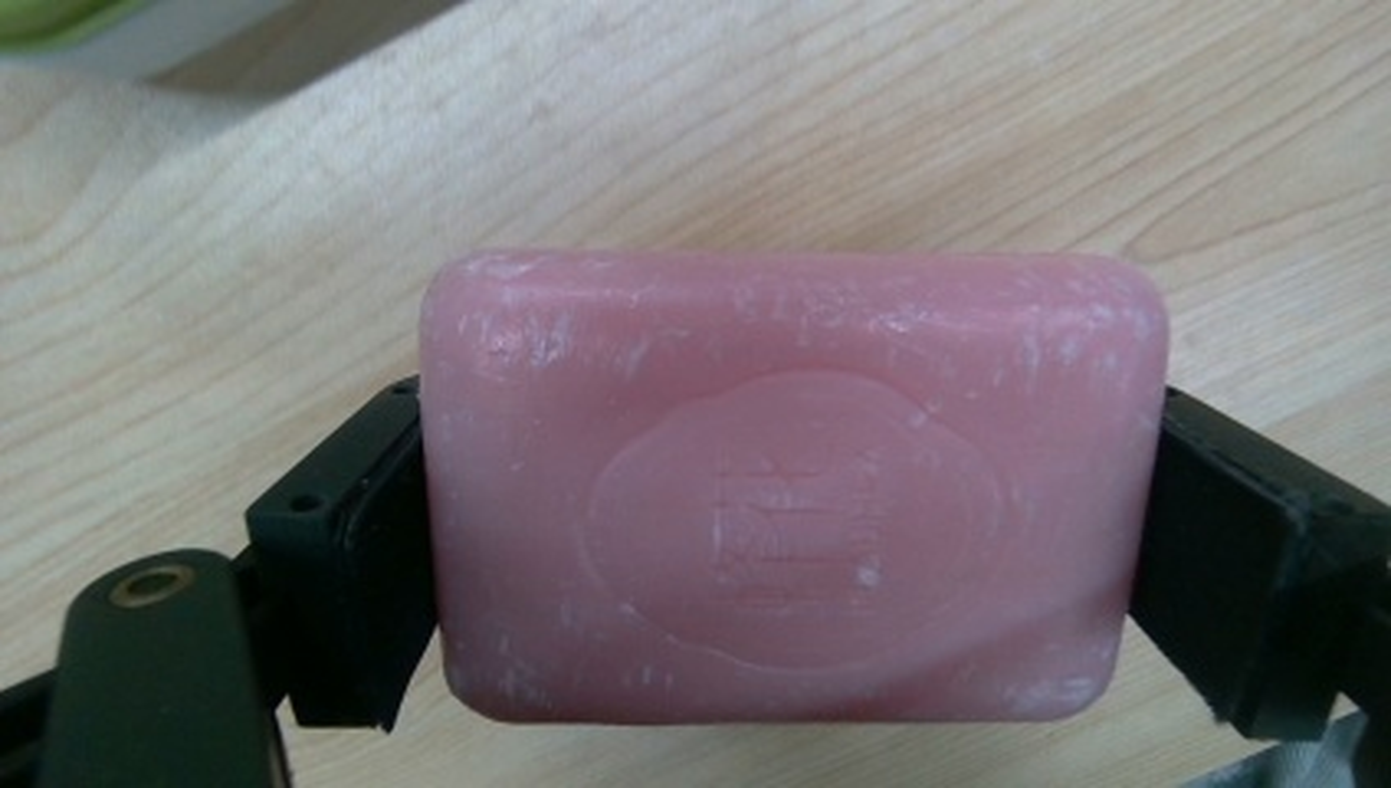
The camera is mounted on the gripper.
[request] How long do you think the pink soap bar @ (788, 461) is?
[A] 6.6 in
[B] 2.8 in
[C] 4.3 in
[reply] [B] 2.8 in
[request] How wide does the pink soap bar @ (788, 461) measure?
[A] 1.8 in
[B] 0.9 in
[C] 3.7 in
[D] 0.4 in
[reply] [A] 1.8 in
